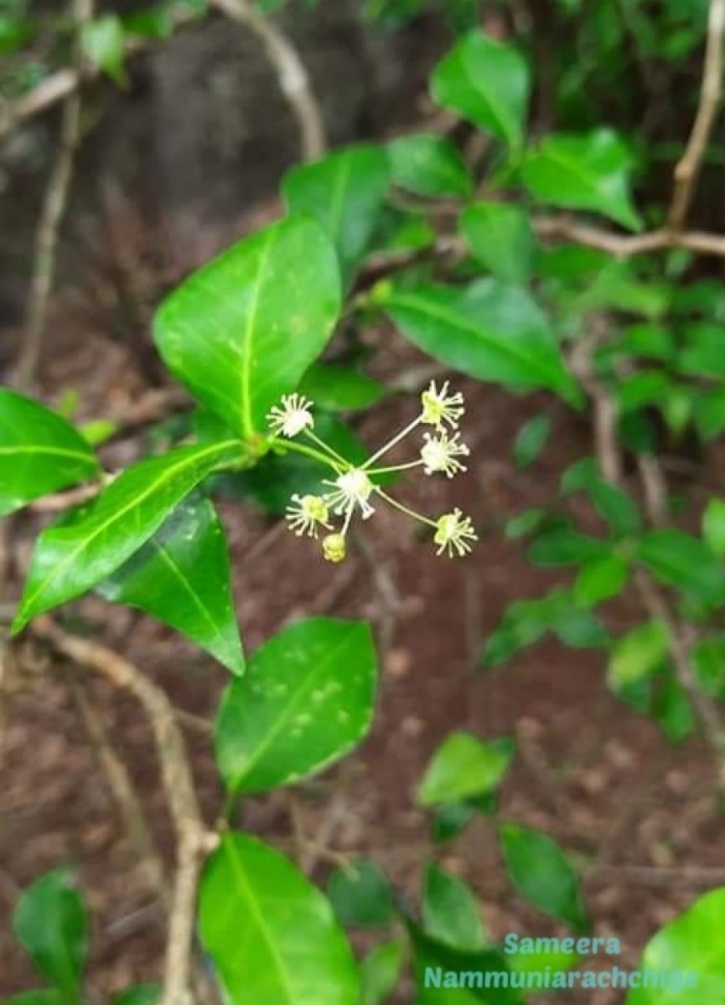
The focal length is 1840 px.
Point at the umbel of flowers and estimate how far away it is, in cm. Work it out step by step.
Position in the image: (360, 477)
Edges: (292, 497), (464, 467)
Size in pixels = √((464 − 292)² + (497 − 467)²) = 175 px
Actual size ≈ 3.8 cm
Distance = focal length × actual size / size in pixels = 1840 × 3.8 / 175 = 40.0 cm
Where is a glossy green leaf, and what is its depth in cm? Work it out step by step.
Position in the image: (114, 527)
Edges: (13, 623), (232, 440)
Size in pixels = √((232 − 13)² + (623 − 440)²) = 285 px
Actual size ≈ 6.1 cm
Distance = focal length × actual size / size in pixels = 1840 × 6.1 / 285 = 39.4 cm
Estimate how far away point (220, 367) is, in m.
0.438
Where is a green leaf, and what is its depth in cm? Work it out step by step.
Position in the image: (252, 322)
Edges: (198, 398), (318, 225)
Size in pixels = √((318 − 198)² + (398 − 225)²) = 211 px
Actual size ≈ 5.1 cm
Distance = focal length × actual size / size in pixels = 1840 × 5.1 / 211 = 44.5 cm
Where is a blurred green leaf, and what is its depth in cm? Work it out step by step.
Position in the image: (582, 175)
Edges: (528, 154), (629, 192)
Size in pixels = √((629 − 528)² + (192 − 154)²) = 108 px
Actual size ≈ 3.2 cm
Distance = focal length × actual size / size in pixels = 1840 × 3.2 / 108 = 54.5 cm
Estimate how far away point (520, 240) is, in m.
0.539
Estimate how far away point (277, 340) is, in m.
0.437
